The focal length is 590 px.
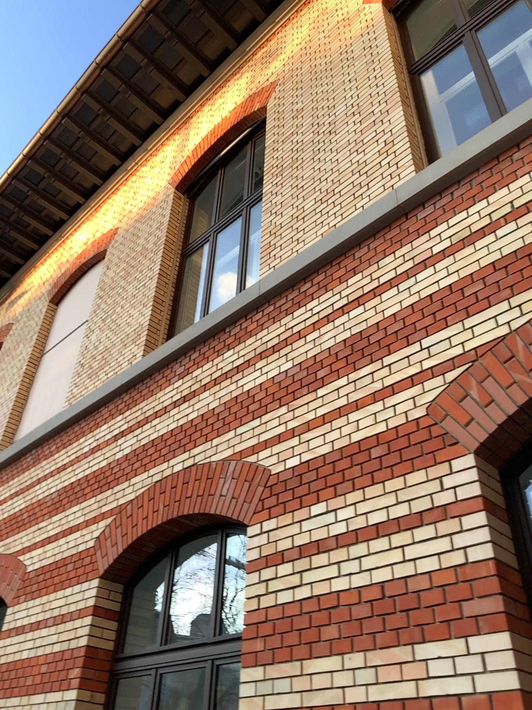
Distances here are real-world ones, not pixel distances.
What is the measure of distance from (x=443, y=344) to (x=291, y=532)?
4.48 feet

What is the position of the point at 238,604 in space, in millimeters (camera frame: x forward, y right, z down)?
(3395, -154, 1481)

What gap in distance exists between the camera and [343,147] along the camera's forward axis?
490 cm

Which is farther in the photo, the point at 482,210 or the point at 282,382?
the point at 282,382

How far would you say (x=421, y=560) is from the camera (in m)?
2.74

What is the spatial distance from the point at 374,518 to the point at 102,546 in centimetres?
268

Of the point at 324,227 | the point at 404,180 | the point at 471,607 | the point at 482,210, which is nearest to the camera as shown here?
the point at 471,607

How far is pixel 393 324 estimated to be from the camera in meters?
3.58

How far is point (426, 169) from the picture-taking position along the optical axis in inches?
151

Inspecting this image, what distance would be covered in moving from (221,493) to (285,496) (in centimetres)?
63

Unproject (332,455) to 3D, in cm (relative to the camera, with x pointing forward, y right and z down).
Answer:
(343, 39, 62)

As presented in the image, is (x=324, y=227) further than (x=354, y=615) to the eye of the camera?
Yes

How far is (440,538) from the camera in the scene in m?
2.72

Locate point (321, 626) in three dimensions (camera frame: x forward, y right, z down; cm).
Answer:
(292, 28, 139)

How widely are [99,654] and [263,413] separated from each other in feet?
7.47

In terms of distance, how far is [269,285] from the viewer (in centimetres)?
468

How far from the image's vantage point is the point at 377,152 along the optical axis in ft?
15.1

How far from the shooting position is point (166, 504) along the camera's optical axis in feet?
14.5

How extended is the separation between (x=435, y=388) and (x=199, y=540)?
2.18 m

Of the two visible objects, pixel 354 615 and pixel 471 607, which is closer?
pixel 471 607

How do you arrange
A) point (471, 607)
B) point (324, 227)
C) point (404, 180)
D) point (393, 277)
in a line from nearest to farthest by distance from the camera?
point (471, 607) < point (393, 277) < point (404, 180) < point (324, 227)

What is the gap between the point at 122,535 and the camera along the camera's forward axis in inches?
183

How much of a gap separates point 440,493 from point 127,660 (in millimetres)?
2924
